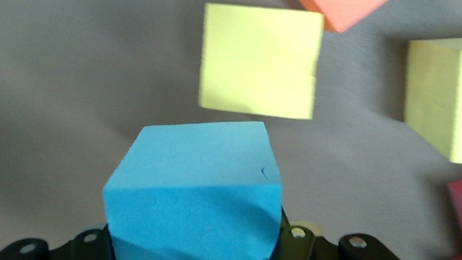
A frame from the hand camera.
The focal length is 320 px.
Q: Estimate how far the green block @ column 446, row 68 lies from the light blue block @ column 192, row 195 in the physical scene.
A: The distance of the light blue block @ column 192, row 195 from the green block @ column 446, row 68 is about 155 mm.
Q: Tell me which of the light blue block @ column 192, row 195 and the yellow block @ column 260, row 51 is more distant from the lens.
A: Out of the light blue block @ column 192, row 195 and the yellow block @ column 260, row 51, the one further from the camera is the yellow block.
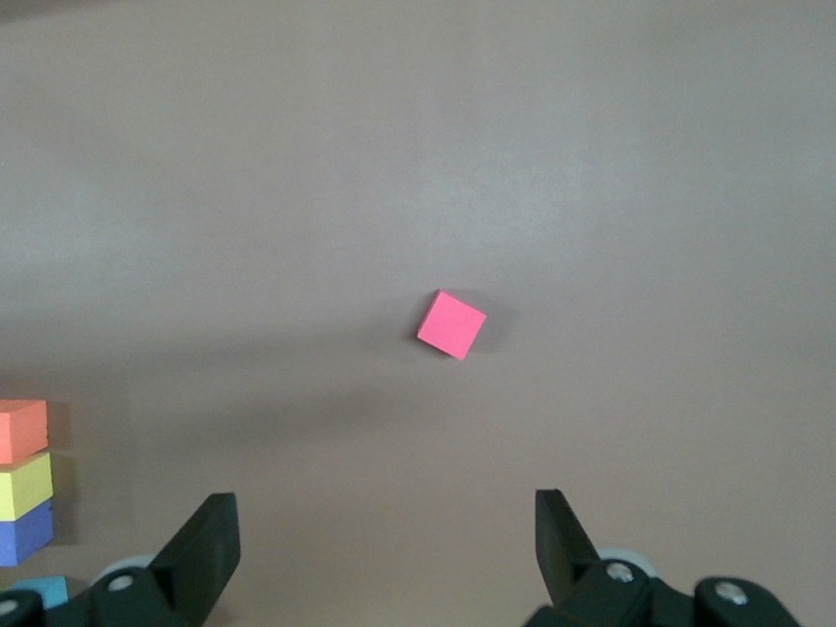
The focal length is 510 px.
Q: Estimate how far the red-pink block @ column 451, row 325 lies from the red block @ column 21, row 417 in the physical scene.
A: The distance of the red block @ column 21, row 417 from the red-pink block @ column 451, row 325 is about 530 mm.
